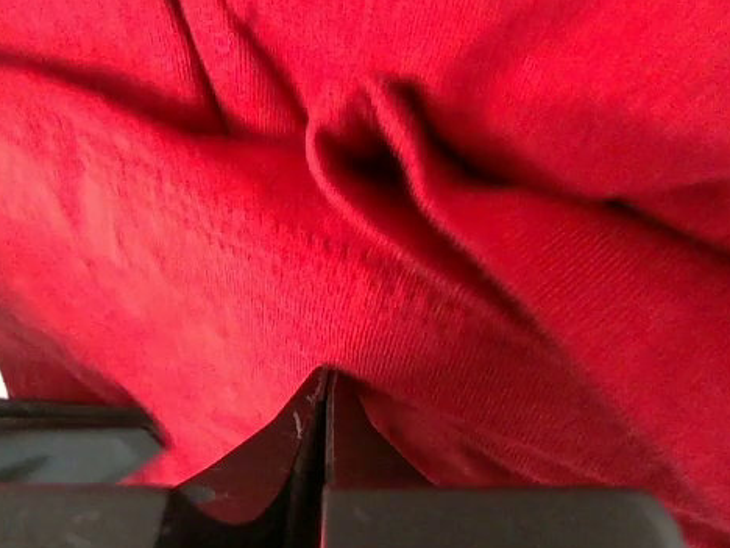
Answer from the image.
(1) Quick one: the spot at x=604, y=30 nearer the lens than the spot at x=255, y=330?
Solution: Yep
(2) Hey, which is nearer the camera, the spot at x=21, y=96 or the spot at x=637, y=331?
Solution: The spot at x=637, y=331
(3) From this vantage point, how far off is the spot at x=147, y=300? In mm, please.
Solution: 178 mm
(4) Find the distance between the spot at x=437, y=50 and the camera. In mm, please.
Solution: 104 mm
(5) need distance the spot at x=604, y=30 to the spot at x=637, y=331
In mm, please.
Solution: 49 mm
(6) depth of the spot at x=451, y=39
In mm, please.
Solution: 102 mm
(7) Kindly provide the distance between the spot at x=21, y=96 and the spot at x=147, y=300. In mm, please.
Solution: 64 mm
